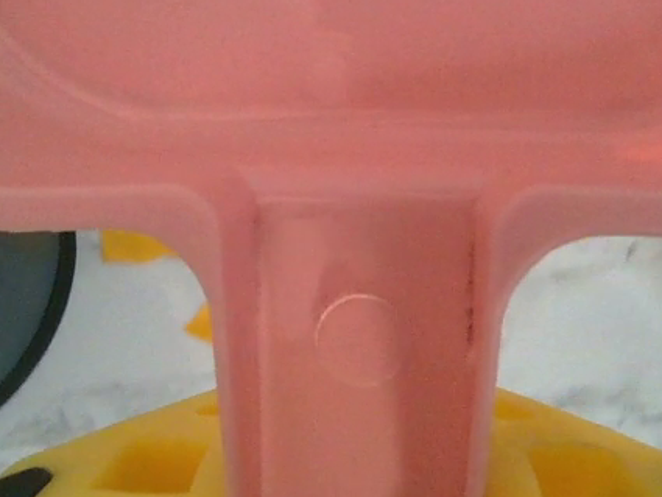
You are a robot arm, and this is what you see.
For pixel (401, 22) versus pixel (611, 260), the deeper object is pixel (611, 260).
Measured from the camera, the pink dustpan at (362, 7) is 8 centimetres away.
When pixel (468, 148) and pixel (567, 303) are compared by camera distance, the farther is pixel (567, 303).
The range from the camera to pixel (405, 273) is 6 centimetres.
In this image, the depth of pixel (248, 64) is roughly 8 centimetres.
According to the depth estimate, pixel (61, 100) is 8 centimetres from the camera.
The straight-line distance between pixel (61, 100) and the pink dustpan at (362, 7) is 4 centimetres.
